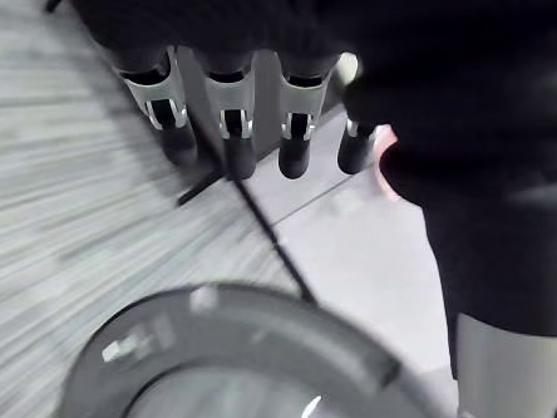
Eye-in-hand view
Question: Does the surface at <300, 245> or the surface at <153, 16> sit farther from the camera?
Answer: the surface at <300, 245>

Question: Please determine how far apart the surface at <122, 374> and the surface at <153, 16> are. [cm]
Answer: 28 centimeters

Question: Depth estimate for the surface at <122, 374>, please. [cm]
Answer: 29 centimeters

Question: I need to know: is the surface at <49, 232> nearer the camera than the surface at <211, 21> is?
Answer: no

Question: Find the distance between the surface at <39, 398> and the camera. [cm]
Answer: 66 centimeters

